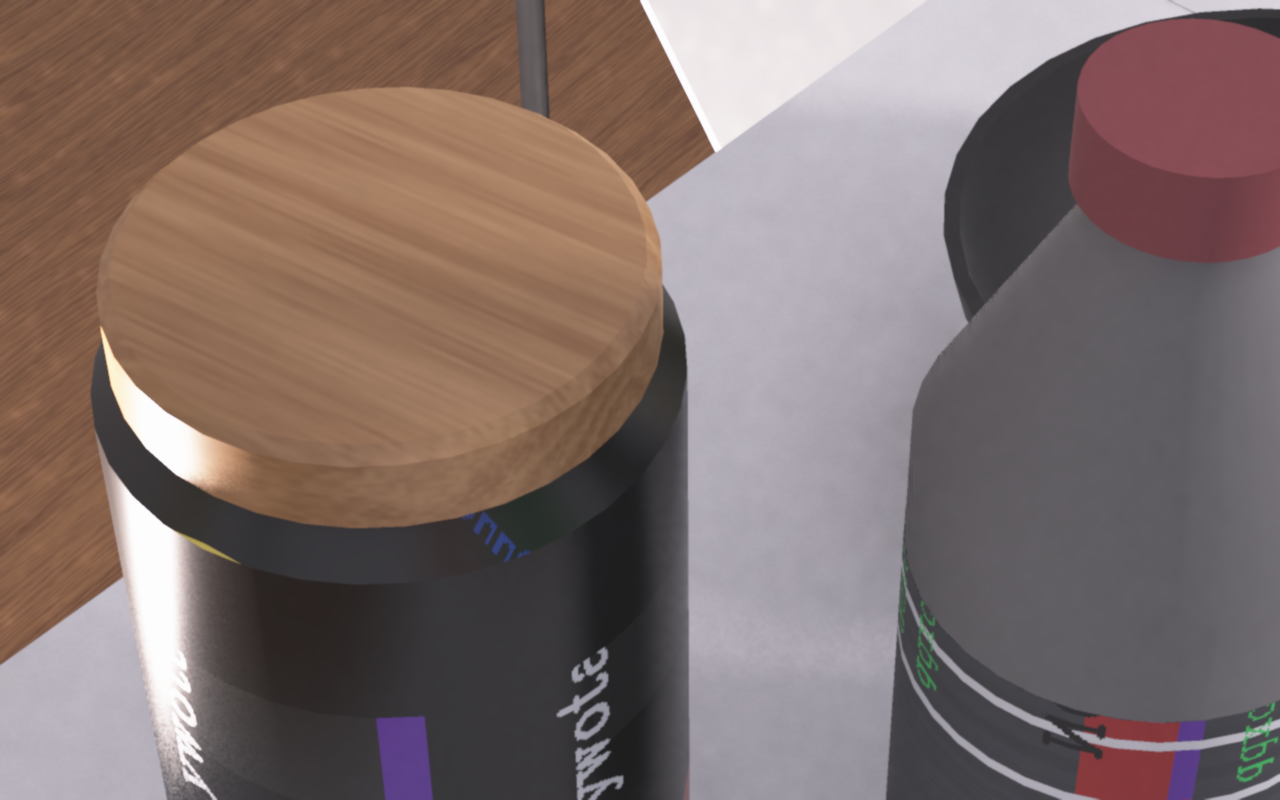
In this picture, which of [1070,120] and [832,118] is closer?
[1070,120]

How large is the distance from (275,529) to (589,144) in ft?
0.234

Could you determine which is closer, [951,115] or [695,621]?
[695,621]

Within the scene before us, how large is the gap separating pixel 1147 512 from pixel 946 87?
0.994 feet

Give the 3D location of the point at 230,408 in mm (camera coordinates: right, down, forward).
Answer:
(-51, 1, 383)

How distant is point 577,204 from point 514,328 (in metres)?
0.026

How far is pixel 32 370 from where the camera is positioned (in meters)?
2.570

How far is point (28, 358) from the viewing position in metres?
2.581

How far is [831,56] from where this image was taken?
890 mm

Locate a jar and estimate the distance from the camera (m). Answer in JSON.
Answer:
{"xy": [400, 459], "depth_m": 0.379}

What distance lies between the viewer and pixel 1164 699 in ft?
1.274

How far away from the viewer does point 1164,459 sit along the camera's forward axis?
372 mm

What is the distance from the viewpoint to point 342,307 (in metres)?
0.397

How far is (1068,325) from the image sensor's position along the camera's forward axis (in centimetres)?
37.5

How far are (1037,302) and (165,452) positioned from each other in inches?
4.43

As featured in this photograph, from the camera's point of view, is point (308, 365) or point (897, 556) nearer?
point (308, 365)

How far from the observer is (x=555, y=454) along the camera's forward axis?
1.276 feet

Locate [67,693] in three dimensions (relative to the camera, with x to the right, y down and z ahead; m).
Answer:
(-0.102, 0.052, 0.546)
